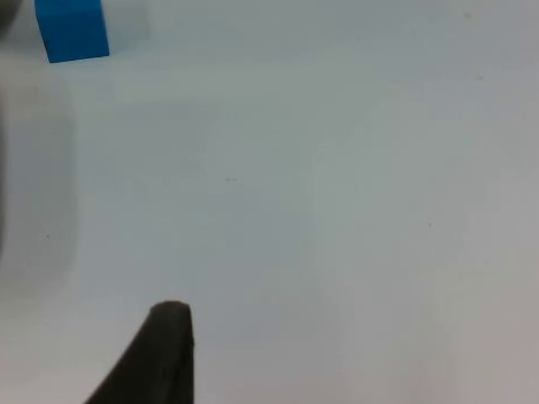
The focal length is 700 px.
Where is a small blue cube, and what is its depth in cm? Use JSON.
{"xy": [72, 16], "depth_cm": 53.0}
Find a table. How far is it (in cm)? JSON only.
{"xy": [340, 117], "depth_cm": 52.1}
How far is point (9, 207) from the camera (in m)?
0.472
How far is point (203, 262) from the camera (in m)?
0.442
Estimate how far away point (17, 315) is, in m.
0.422
